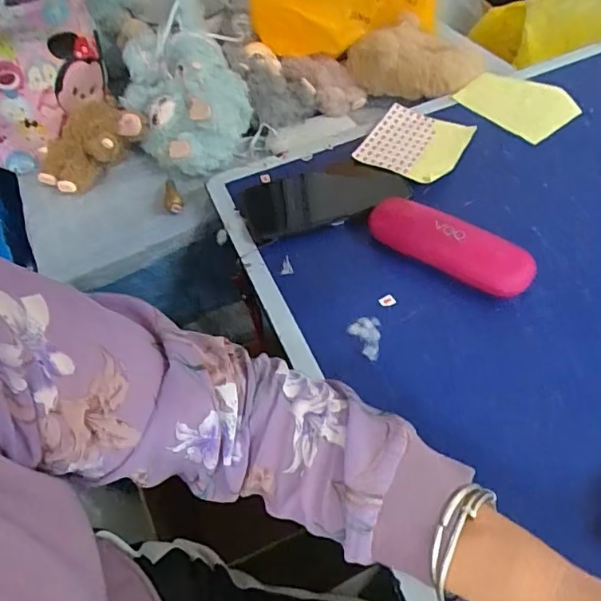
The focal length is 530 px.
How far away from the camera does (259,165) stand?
0.590m

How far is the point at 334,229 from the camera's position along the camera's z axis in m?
0.515

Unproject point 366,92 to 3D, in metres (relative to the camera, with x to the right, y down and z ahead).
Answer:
(0.084, -0.264, 0.674)

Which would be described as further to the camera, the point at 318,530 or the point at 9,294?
the point at 318,530

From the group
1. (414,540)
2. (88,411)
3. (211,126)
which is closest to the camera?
(88,411)

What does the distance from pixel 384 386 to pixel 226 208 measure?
0.828 ft

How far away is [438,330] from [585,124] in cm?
33.3

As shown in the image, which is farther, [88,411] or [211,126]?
[211,126]

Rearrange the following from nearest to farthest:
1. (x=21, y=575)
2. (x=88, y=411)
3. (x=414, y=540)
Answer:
1. (x=21, y=575)
2. (x=88, y=411)
3. (x=414, y=540)

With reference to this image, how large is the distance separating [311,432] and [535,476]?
0.532 ft

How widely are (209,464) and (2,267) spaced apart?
0.541 ft

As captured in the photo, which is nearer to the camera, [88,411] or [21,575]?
[21,575]

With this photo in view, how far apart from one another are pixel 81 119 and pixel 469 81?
46.3cm

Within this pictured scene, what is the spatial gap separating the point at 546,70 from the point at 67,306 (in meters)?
0.646

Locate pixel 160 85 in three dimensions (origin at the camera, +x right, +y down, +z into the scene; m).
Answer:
(-0.169, -0.260, 0.639)

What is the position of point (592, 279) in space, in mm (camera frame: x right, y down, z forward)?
(254, -18, 462)

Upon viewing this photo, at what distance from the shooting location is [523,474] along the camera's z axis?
36.7 centimetres

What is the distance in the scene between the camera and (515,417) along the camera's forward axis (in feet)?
1.296

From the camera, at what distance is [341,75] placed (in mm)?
678

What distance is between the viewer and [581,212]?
50.4 cm

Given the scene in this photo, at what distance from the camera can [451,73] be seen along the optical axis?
2.097ft

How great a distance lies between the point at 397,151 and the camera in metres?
0.568

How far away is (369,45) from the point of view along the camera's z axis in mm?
630
